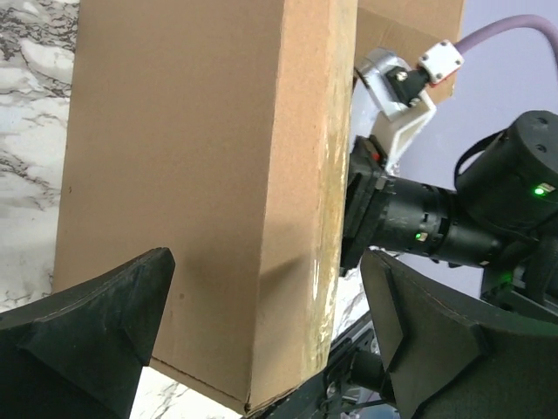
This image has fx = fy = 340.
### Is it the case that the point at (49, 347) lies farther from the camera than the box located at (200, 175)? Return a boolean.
false

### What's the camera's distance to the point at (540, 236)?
226 millimeters

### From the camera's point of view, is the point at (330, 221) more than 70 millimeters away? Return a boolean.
true

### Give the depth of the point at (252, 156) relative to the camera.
139 millimeters

